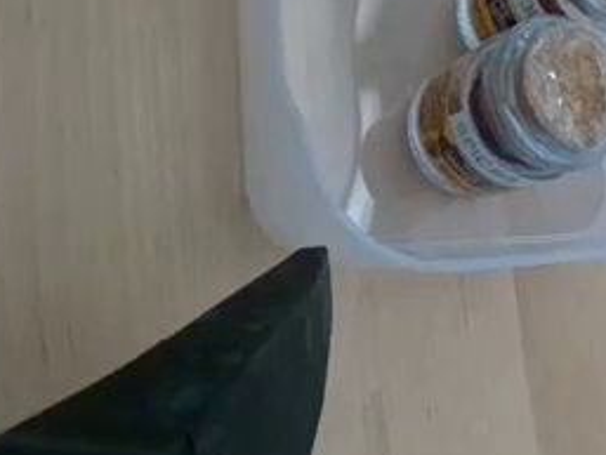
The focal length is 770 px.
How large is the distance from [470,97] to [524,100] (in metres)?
0.018

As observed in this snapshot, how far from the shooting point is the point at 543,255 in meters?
0.234

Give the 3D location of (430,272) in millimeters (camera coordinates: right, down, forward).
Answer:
(37, 13, 223)

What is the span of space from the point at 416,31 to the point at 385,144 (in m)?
0.039

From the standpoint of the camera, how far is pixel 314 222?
216mm

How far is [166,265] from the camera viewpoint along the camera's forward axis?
20.4 centimetres

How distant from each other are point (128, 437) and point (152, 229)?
145 mm

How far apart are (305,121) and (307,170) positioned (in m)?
0.014

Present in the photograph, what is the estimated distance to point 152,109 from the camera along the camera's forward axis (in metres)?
0.209

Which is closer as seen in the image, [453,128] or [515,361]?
[453,128]

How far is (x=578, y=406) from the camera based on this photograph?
0.753 ft

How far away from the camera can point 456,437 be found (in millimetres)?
218

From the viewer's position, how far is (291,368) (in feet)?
0.278

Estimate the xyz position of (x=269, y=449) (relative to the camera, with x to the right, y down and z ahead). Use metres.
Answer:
(-0.003, 0.022, 0.080)

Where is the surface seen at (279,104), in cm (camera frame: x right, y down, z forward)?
(-0.6, -3.5, 21.8)

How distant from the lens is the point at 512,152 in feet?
0.595

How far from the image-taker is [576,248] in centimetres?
23.7

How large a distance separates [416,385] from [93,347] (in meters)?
0.085

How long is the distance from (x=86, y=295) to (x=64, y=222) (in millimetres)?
19
